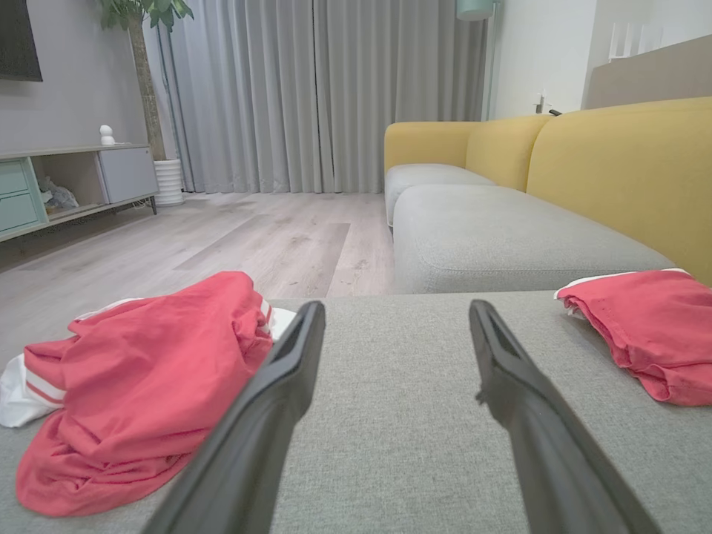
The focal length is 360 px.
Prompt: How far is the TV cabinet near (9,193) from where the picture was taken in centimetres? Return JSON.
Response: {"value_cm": 174}

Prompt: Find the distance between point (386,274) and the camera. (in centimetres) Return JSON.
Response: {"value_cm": 158}

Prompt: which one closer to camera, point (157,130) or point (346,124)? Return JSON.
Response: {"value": "point (157,130)"}

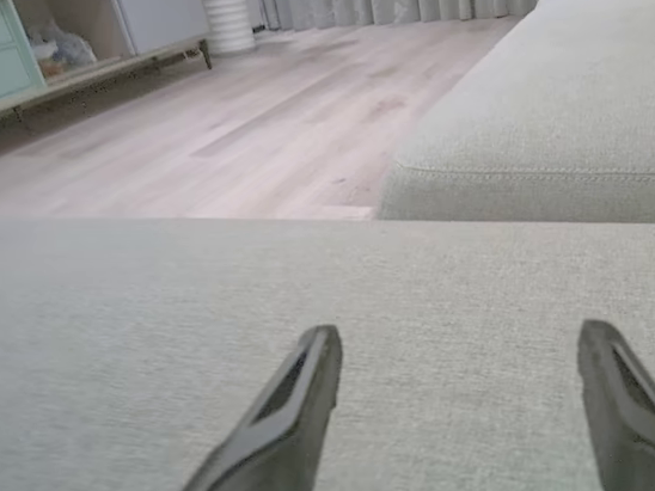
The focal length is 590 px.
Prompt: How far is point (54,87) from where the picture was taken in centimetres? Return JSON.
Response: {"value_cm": 240}

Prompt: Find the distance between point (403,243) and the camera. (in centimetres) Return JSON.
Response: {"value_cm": 36}

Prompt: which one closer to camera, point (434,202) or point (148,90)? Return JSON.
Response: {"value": "point (434,202)"}

